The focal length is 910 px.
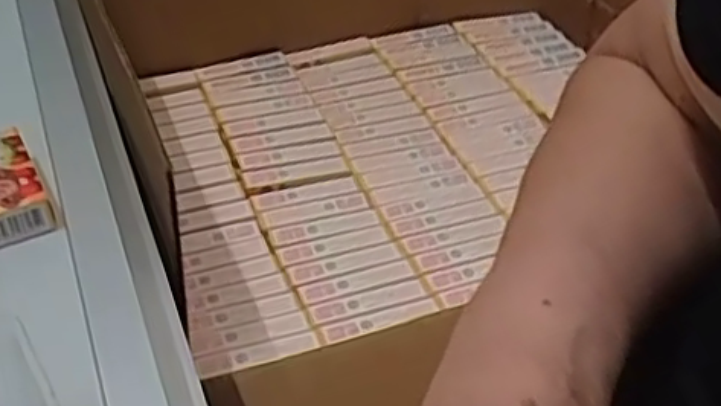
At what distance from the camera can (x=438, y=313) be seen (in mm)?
642

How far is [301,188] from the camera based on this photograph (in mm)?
742

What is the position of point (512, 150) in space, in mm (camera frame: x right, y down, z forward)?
(130, -45, 793)

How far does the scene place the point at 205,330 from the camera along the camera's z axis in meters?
0.623

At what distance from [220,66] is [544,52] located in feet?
1.035

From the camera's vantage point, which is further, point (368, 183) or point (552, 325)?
point (368, 183)

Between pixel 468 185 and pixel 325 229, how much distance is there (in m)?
0.129

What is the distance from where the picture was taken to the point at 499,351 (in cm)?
23.4

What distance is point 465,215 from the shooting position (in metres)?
0.731

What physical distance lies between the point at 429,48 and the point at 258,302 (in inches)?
14.56

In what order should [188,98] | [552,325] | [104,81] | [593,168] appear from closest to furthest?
[552,325] < [593,168] < [104,81] < [188,98]

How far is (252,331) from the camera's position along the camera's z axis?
2.063 ft

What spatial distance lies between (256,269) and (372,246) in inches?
3.62

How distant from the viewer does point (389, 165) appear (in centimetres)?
77.9

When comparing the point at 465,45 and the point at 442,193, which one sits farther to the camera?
the point at 465,45

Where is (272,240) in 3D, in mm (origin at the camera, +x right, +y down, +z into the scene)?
(-68, 29, 699)

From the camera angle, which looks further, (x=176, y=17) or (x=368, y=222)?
(x=176, y=17)

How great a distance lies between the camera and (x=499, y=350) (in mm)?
235

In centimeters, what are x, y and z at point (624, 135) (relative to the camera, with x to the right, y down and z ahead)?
(9.7, -2.5, 34.3)

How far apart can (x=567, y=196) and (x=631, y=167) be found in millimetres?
24

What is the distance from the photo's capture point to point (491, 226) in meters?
0.718

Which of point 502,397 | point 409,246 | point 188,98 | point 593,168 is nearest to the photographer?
point 502,397

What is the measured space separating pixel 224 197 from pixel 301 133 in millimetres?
101
